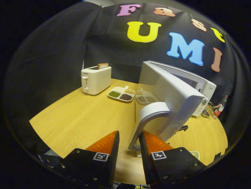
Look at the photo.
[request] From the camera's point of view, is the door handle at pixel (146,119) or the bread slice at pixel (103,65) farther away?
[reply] the bread slice
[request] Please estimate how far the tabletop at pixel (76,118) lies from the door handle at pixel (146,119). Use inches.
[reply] roughly 12.2 in
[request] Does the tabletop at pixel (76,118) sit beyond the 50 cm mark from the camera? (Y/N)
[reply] N
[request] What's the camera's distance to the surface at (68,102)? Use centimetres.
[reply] roughly 38.9 cm
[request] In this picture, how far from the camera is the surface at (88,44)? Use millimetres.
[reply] roughly 712 mm
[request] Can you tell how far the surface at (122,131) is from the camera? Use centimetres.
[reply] roughly 27.6 cm
